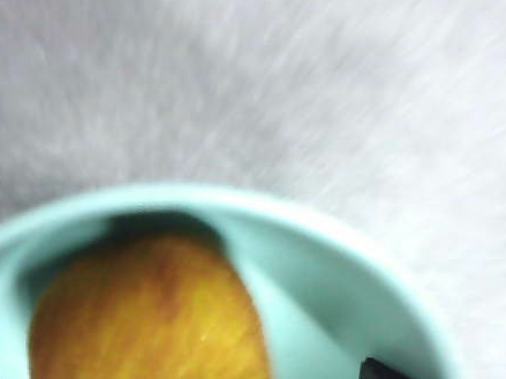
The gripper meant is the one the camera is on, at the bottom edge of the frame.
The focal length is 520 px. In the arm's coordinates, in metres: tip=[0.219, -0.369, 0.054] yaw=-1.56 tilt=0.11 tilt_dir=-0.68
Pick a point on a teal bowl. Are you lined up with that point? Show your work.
Teal bowl: at (337, 307)
Going straight down, the gripper lands at: (184, 376)
Gap right in the image ≈ 0.047 m
Gap up in the image ≈ 0.003 m
Image right, in the arm's axes = (cos(yaw), sin(yaw)) = (cos(-1.56), sin(-1.56)) = (0.011, -1.000)
Image up, in the arm's axes = (-sin(yaw), cos(yaw)) = (1.000, 0.011)
Move = gap right × image right + gap up × image up = 0.047 × (0.011, -1.000) + 0.003 × (1.000, 0.011) = (0.004, -0.047) m
New position = tip + move = (0.219, -0.369) + (0.004, -0.047) = (0.223, -0.416) m
Length of the move = √(0.004² + (-0.047)²) = 0.047 m
Lined up (within 0.02 m)? 0.047 ≥ 0.02, so no
